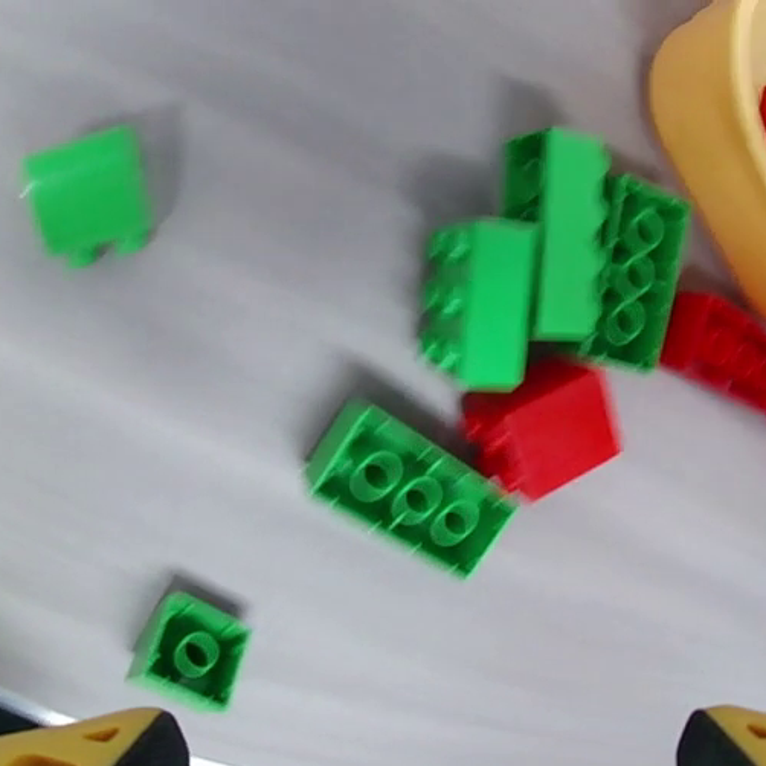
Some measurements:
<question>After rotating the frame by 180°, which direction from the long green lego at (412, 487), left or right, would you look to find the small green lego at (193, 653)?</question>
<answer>right</answer>
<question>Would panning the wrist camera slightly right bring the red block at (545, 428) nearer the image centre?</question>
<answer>yes</answer>
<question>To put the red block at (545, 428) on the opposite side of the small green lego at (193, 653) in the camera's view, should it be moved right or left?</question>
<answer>left</answer>
